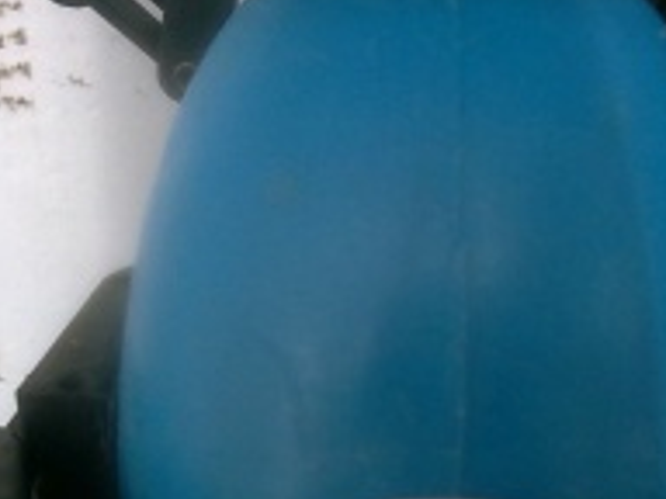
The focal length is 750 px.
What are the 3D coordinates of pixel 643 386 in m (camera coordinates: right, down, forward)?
(0.027, 0.012, 0.064)

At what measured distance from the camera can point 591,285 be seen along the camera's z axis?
65 mm

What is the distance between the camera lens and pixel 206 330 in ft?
0.221

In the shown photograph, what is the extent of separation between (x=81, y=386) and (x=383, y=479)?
0.034 m

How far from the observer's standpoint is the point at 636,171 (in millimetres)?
68

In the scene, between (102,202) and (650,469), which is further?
(102,202)

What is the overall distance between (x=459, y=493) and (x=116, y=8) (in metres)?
0.090

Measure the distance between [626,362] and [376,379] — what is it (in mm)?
21

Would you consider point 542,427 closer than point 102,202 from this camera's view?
Yes

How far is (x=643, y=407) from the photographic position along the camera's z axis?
0.211ft

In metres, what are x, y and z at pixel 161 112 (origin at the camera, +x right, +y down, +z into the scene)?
(-0.063, -0.050, 0.273)

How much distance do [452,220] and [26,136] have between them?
0.251m

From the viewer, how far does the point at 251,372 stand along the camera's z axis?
0.065 m

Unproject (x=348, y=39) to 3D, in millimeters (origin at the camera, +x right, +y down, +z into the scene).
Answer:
(1, -20, 72)

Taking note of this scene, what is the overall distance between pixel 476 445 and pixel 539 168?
25mm

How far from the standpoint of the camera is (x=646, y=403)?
6.4cm

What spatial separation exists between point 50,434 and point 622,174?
6.1 cm

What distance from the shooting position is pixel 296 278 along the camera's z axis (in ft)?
0.216

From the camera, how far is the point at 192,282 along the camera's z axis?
6.9 cm

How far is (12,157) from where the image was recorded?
282 mm
